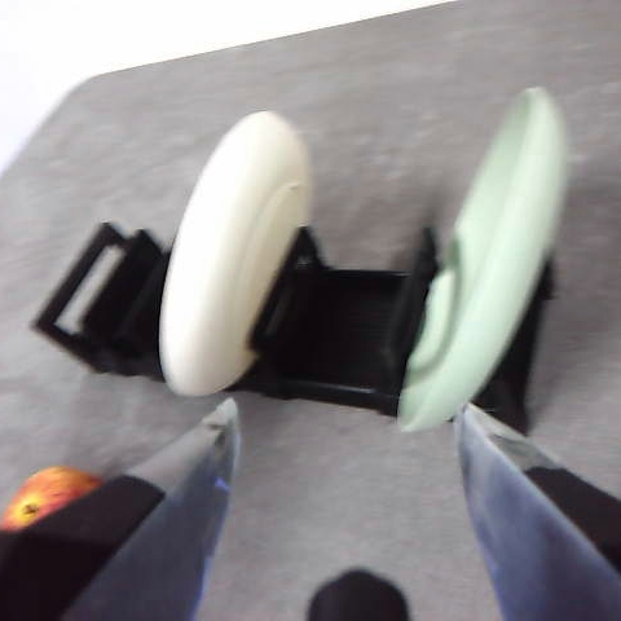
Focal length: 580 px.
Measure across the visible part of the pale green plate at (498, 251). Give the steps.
Real span ≈ 16.9 cm
Opposite edges: (427, 427), (556, 107)
Span in the image = √((556 − 427)² + (427 − 107)²) = 345 px
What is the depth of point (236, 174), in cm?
32.1
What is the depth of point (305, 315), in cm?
47.2
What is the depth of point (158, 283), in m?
0.477
